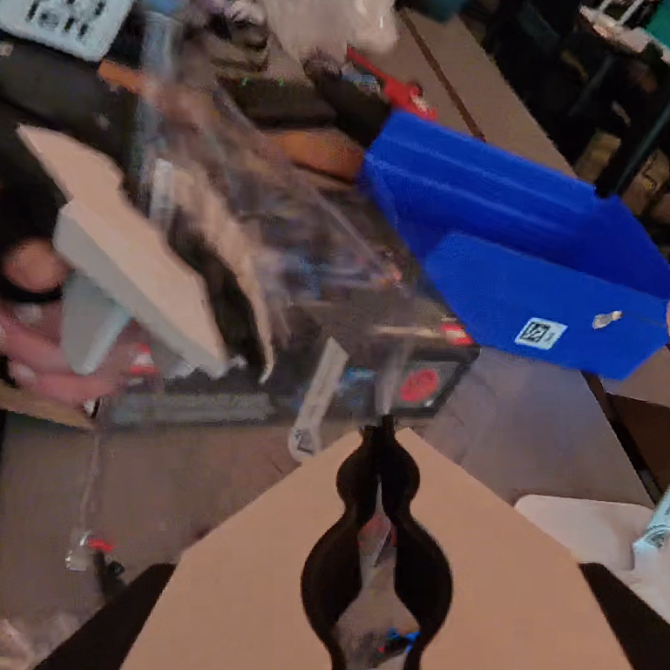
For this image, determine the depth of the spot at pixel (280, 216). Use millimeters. 365 mm
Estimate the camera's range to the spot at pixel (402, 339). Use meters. 0.475 m
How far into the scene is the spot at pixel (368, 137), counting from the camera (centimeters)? 81.8 cm
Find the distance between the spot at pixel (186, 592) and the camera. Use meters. 0.086 m
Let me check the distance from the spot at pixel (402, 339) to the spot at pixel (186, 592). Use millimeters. 396 mm
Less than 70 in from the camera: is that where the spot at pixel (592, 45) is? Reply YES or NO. NO
